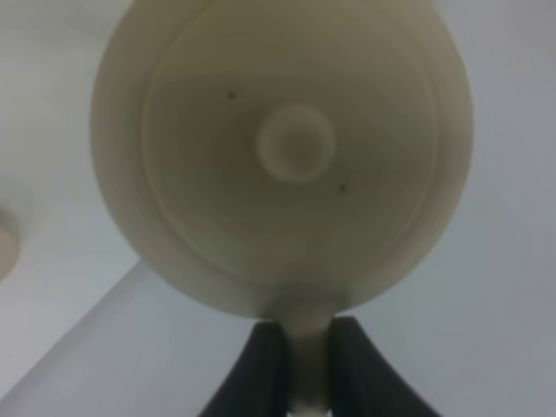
**In this photo, does the spot at pixel (94, 290) lie less than 80 cm from the point the shot was taken from?
[A] No [B] Yes**
[B] Yes

**How much distance separates the camera from the spot at pixel (188, 393)?
[A] 58.7 cm [B] 142.0 cm [C] 91.2 cm [D] 37.7 cm**
[D] 37.7 cm

**What's the camera-distance offset of the spot at pixel (197, 327) beyond the spot at pixel (64, 203)?
[A] 13.5 cm [B] 7.9 cm**
[B] 7.9 cm

**Tell me the distance between the camera and the spot at pixel (379, 360).
[A] 9.4 cm [B] 19.8 cm [C] 13.6 cm**
[A] 9.4 cm

